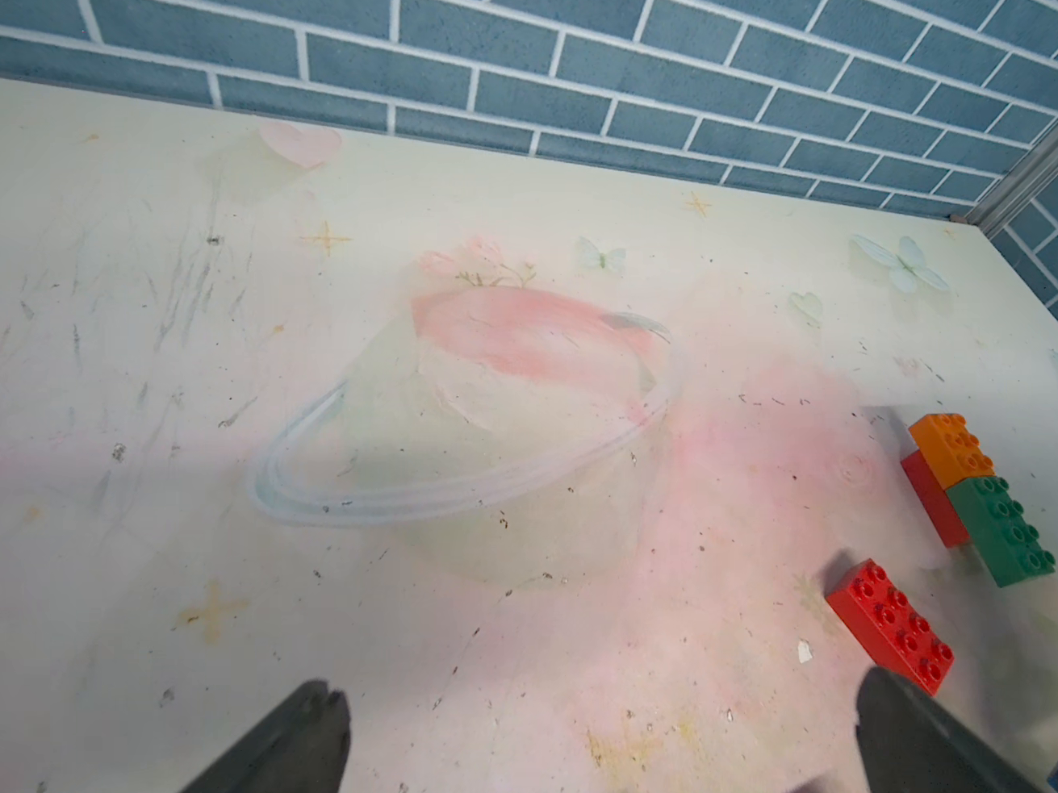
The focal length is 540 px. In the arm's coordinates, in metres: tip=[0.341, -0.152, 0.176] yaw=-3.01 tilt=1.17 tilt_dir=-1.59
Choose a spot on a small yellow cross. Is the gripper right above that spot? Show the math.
Small yellow cross: pixel (217, 607)
Where the gripper would land: (461, 776)
Gap right in the picture ≈ -0.107 m
Gap up in the picture ≈ 0.051 m
Picture right, in the arm's axes = (cos(yaw), sin(yaw)) = (cos(-3.01), sin(-3.01)) = (-0.991, -0.131)
Picture up, in the arm's axes = (-sin(yaw), cos(yaw)) = (0.131, -0.991)
Move = gap right * picture right + gap up * picture up = -0.107 * (-0.991, -0.131) + 0.051 * (0.131, -0.991) = (0.113, -0.037) m
Goal = tip + move = (0.341, -0.152) + (0.113, -0.037) = (0.454, -0.189) m
Length of the move = sqrt(0.113^2 + (-0.037)^2) = 0.119 m
Lined up (within 0.02 m)? 0.119 >= 0.02, so no
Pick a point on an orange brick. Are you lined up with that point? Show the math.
Orange brick: pixel (943, 438)
Where the gripper would land: (461, 776)
Gap right in the picture ≈ 0.295 m
Gap up in the picture ≈ 0.185 m
Picture right, in the arm's axes = (cos(yaw), sin(yaw)) = (cos(-3.01), sin(-3.01)) = (-0.991, -0.131)
Picture up, in the arm's axes = (-sin(yaw), cos(yaw)) = (0.131, -0.991)
Move = gap right * picture right + gap up * picture up = 0.295 * (-0.991, -0.131) + 0.185 * (0.131, -0.991) = (-0.268, -0.222) m
Goal = tip + move = (0.341, -0.152) + (-0.268, -0.222) = (0.073, -0.374) m
Length of the move = sqrt((-0.268)^2 + (-0.222)^2) = 0.348 m
Lined up (within 0.02 m)? 0.348 >= 0.02, so no
